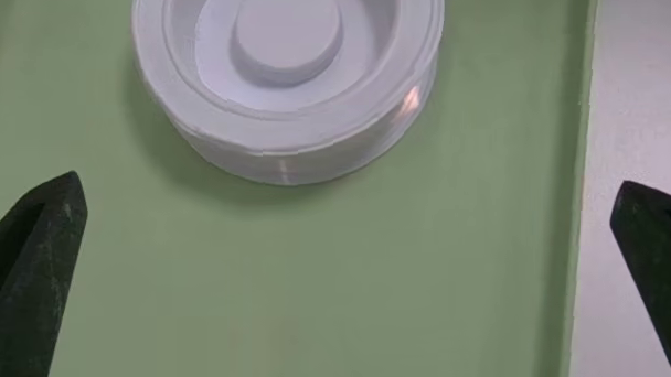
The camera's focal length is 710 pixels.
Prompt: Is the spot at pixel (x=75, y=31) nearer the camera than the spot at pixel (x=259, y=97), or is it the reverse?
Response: The spot at pixel (x=259, y=97)

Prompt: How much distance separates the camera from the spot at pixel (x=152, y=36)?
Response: 24.6 cm

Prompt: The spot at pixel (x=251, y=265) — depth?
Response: 25.1 cm

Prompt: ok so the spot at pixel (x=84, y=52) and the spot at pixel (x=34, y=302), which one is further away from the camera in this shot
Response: The spot at pixel (x=84, y=52)

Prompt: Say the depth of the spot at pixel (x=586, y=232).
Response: 24.6 cm

